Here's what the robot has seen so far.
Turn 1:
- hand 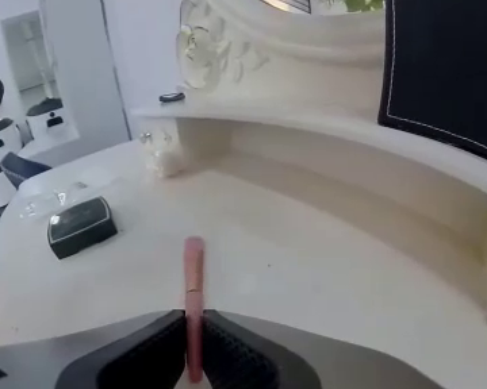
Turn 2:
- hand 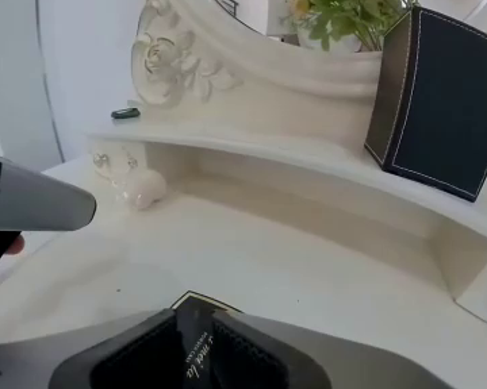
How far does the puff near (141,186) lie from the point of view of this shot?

8.7 inches

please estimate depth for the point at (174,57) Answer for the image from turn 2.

11.0 inches

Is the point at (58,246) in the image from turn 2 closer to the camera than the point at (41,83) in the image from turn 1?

yes

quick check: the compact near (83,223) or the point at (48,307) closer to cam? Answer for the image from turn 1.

the point at (48,307)

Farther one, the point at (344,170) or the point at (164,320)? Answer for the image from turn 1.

the point at (344,170)

